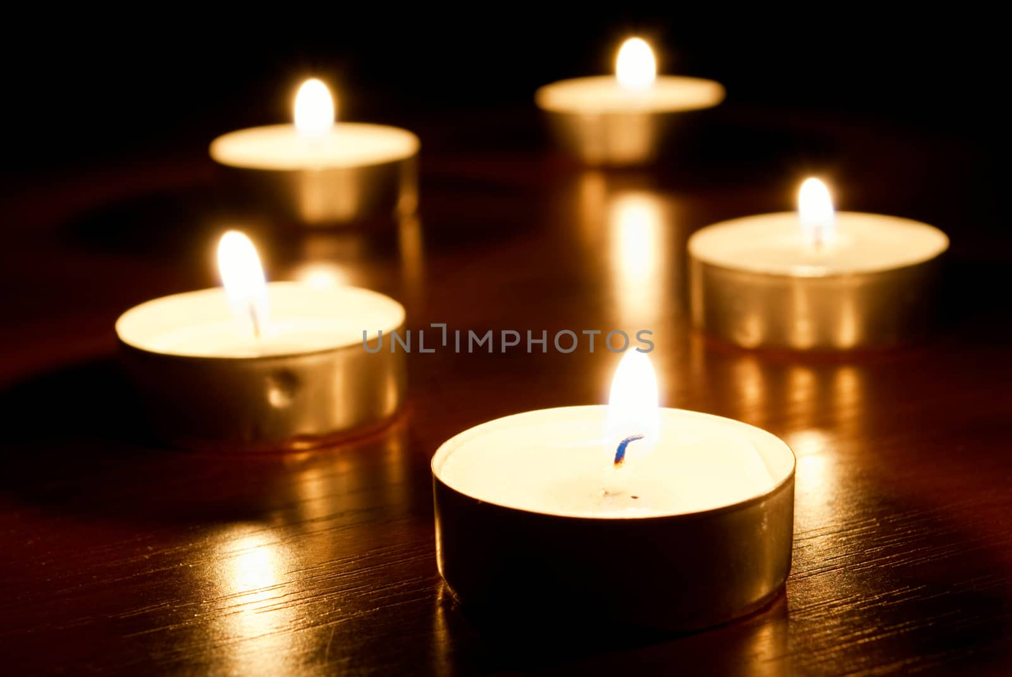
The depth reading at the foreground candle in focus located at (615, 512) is 23 cm.
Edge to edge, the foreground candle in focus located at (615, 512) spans 4 cm.
